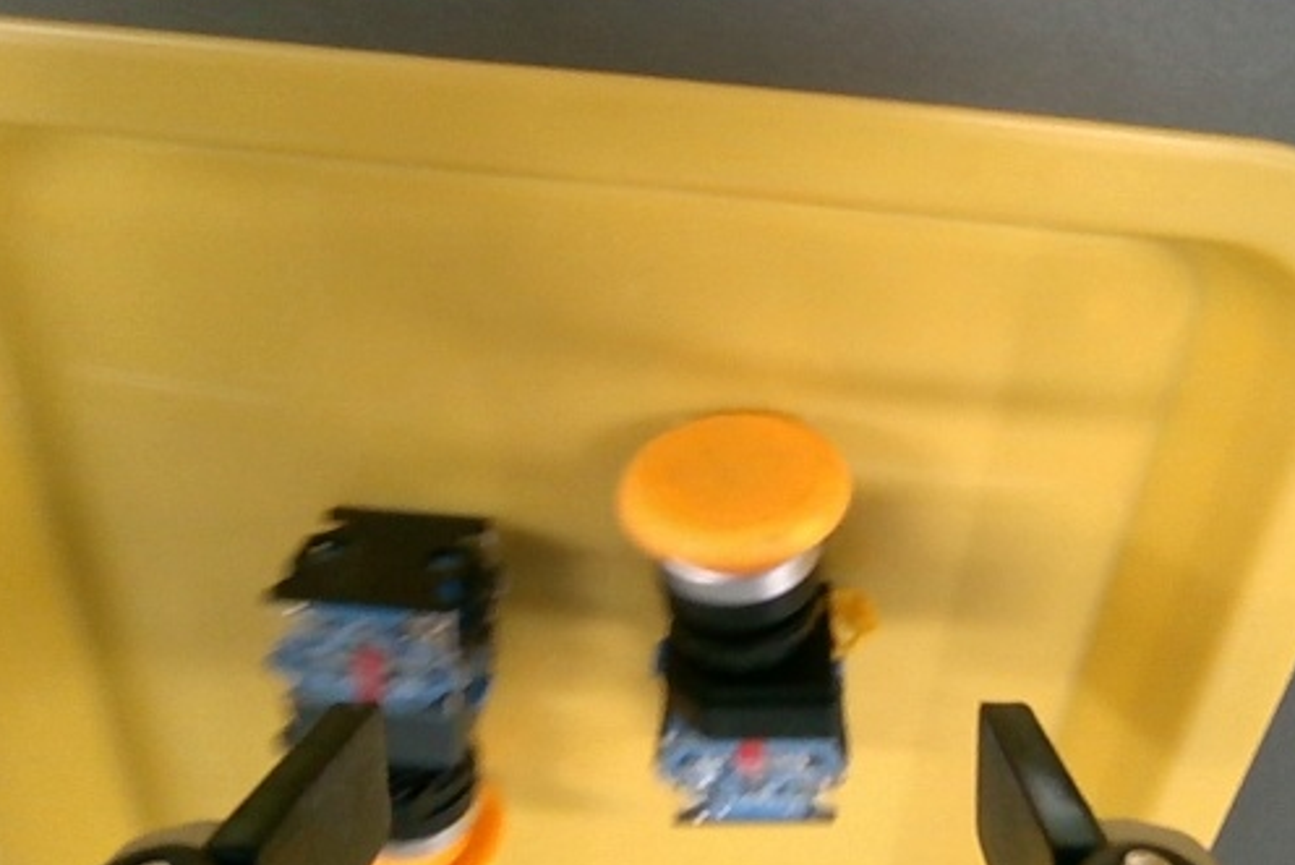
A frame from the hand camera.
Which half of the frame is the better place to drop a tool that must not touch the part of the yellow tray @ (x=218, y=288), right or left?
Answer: right
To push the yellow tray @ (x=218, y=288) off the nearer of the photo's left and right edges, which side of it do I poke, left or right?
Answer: right
